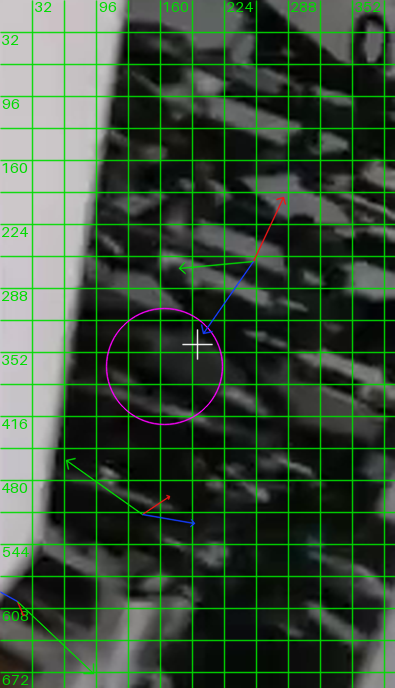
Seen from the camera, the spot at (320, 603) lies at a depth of 1.7 meters.
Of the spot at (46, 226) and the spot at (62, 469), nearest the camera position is the spot at (46, 226).
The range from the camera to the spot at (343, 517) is 1.3 meters.
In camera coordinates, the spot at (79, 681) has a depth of 1.3 meters.
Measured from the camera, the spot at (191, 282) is 1.3 meters away.
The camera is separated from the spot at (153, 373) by 1.4 meters.
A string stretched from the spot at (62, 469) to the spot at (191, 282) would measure 0.4 meters.
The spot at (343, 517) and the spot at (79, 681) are 0.5 meters apart.
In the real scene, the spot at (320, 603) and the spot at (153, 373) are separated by 0.7 meters, point to point.
